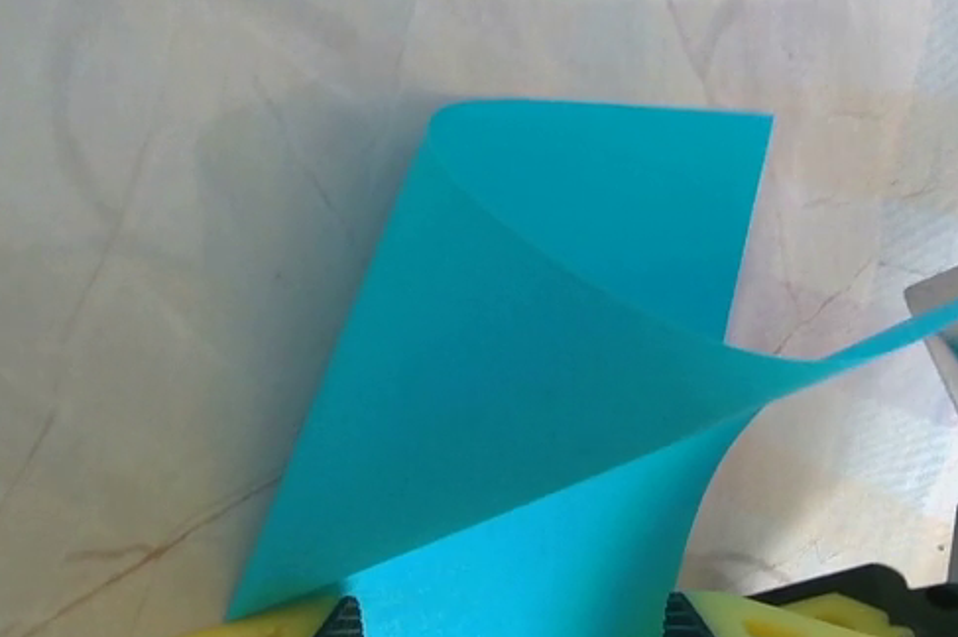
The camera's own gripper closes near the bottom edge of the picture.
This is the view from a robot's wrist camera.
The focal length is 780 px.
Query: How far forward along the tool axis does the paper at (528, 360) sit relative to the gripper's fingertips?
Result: 0.7 in
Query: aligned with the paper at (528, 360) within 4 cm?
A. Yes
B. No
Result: A
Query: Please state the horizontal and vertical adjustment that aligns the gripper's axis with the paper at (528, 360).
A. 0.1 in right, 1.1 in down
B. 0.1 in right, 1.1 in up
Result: B
